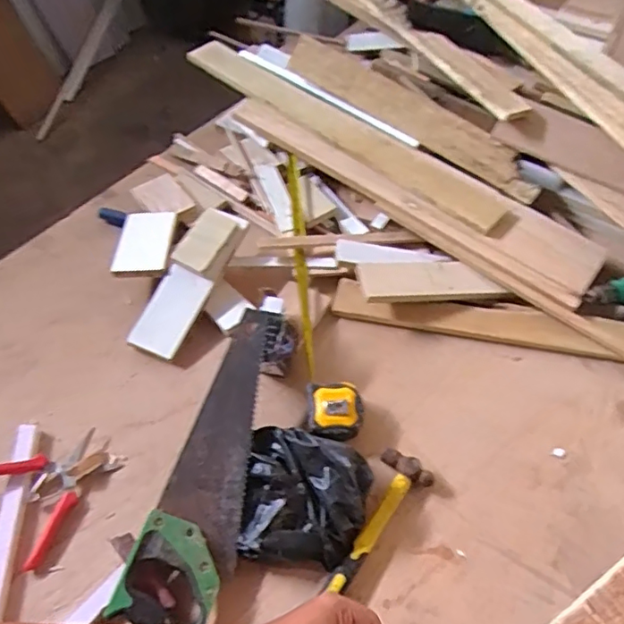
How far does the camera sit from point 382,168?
3.477ft

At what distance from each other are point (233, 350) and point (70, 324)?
0.314 m

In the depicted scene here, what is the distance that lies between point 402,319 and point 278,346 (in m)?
0.229

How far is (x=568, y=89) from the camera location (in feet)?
3.527

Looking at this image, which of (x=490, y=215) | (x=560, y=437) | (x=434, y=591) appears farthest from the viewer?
(x=490, y=215)

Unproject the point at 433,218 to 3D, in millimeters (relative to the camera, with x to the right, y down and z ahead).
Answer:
(218, -168, 1016)

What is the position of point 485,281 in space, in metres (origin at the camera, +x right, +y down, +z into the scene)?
(0.296, -0.053, 0.961)

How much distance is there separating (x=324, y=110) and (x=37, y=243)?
1.966 ft

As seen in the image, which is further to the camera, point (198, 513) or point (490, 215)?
point (490, 215)

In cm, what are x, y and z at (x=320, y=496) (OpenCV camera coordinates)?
(1.1, 23.2, 71.0)

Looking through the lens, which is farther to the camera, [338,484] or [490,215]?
[490,215]

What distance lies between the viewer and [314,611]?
51.4cm

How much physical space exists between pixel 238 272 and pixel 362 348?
250 mm

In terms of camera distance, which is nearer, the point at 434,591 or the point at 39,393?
the point at 434,591

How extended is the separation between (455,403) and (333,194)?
48.8 centimetres

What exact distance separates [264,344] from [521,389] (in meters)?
0.398

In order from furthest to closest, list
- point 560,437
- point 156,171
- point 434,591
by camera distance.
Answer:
point 156,171, point 560,437, point 434,591

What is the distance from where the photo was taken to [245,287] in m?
0.957

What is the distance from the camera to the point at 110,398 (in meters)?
0.842

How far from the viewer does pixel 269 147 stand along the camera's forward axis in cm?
115.7

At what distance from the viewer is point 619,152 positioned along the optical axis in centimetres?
100.3

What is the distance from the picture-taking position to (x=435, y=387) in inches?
33.95

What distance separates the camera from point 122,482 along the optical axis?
0.754 metres
